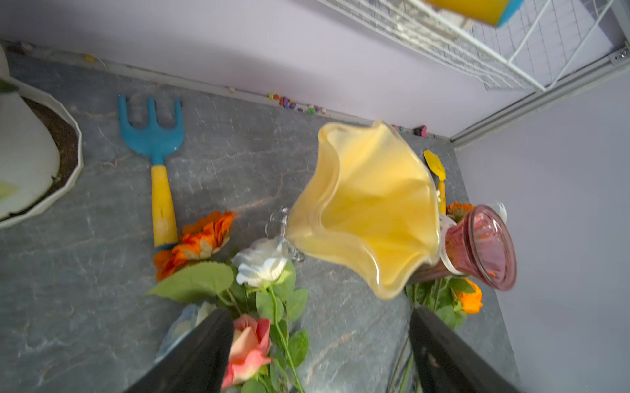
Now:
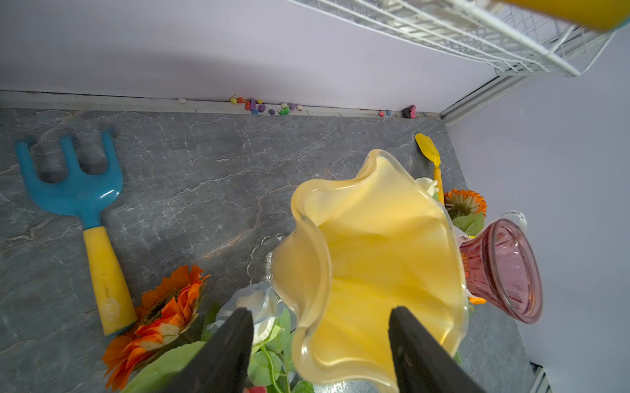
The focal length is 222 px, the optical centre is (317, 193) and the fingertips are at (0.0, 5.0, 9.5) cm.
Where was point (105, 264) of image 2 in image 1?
[163, 193]
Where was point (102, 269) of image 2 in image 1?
[160, 196]
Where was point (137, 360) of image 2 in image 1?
[180, 263]
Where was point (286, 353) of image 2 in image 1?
[289, 304]
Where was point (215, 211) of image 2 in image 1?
[246, 176]
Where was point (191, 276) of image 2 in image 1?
[225, 214]
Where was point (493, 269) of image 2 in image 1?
[471, 242]
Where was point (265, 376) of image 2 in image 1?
[270, 315]
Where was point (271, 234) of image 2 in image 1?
[288, 205]
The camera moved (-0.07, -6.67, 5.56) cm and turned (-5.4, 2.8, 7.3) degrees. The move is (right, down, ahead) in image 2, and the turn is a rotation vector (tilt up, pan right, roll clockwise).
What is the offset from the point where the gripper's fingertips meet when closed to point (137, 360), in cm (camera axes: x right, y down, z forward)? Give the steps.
In image 1: (180, 263)
Lens distortion: small
Corrected for the turn = (180, 263) rotated by (5.4, -2.8, -7.3) degrees = (178, 260)
Disparity in y = 260 - 360 = -100 px
Pixels from centre = 260 - 193 = 67 px
Depth = (focal length * move down - pixels from centre * move ahead) / disparity = (222 * (-6.67) - 67 * 5.56) / (-100) = (-1480.74 - 372.52) / (-100) = -1853.26 / (-100) = 18.5 cm
Right of the camera ~ -15.0 cm
Down from the camera ~ 13.1 cm
Offset = (right, down, depth) - fingertips = (-15.0, 13.1, 18.5) - (0.0, 5.0, 9.5) = (-15.0, 8.1, 9.0) cm
Between the fingers? no
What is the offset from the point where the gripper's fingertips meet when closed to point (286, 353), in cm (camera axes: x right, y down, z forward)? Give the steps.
In image 1: (289, 304)
Lens distortion: small
Corrected for the turn = (289, 304) rotated by (5.4, -2.8, -7.3) degrees = (292, 283)
Disparity in y = 283 - 353 = -70 px
Pixels from centre = 283 - 193 = 90 px
Depth = (focal length * move down - pixels from centre * move ahead) / disparity = (222 * (-6.67) - 90 * 5.56) / (-70) = (-1480.74 - 500.4) / (-70) = -1981.14 / (-70) = 28.3 cm
Right of the camera ~ -3.9 cm
Down from the camera ~ 19.2 cm
Offset = (right, down, depth) - fingertips = (-3.9, 19.2, 28.3) - (0.0, 5.0, 9.5) = (-3.9, 14.2, 18.8) cm
Between the fingers? no
